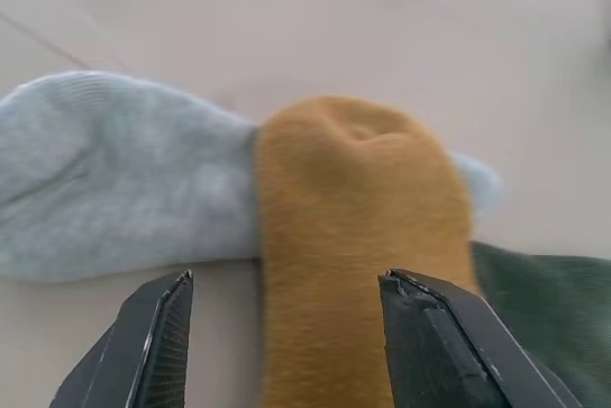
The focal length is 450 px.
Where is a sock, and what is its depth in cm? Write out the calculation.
Location: (96, 174)
Edge pixels: (100, 74), (104, 274)
Apparent span = √((104 - 100)² + (274 - 74)²) = 200 px
Actual span ≈ 6.1 cm
Depth = focal length × actual span / apparent span = 450 × 6.1 / 200 = 13.7 cm
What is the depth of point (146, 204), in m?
0.14
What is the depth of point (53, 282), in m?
0.14
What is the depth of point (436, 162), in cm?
14.3
